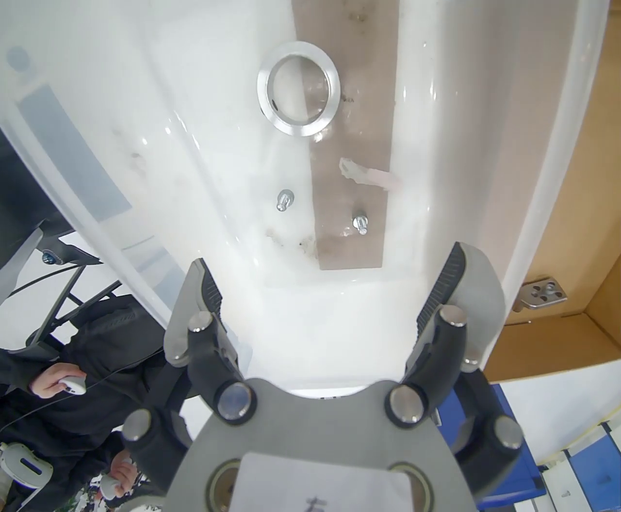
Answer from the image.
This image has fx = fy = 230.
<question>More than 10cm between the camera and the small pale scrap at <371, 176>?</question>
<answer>Yes.</answer>
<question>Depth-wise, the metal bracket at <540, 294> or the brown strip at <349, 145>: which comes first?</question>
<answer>The brown strip.</answer>
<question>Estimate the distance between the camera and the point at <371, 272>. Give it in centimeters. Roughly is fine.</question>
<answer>24cm.</answer>
